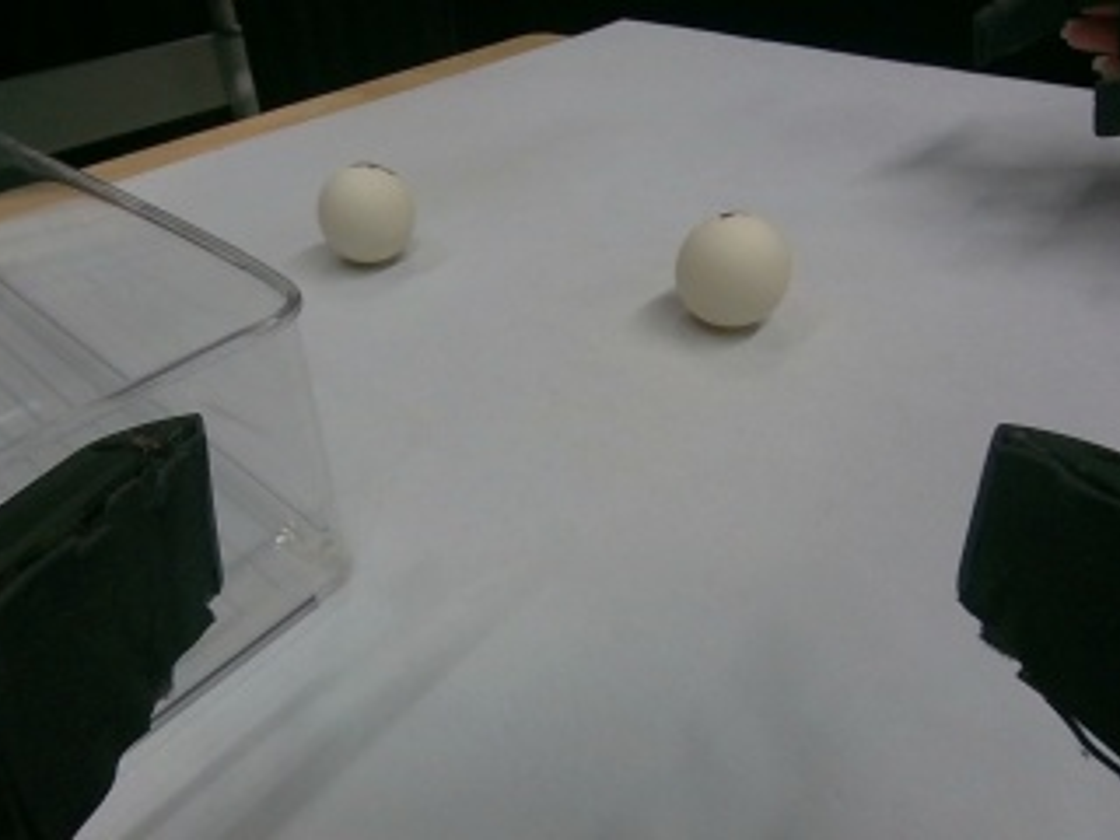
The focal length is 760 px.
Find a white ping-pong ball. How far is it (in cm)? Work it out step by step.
Pixel: (733, 253)
Endpoints: (677, 271), (789, 271)
Apparent span = 789 - 677 = 112 px
Physical span ≈ 3.8 cm
Distance = focal length * physical span / apparent span = 760 * 3.8 / 112 = 25.8 cm
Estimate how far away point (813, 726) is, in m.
0.158
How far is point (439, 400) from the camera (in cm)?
24.7
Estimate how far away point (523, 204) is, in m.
0.367
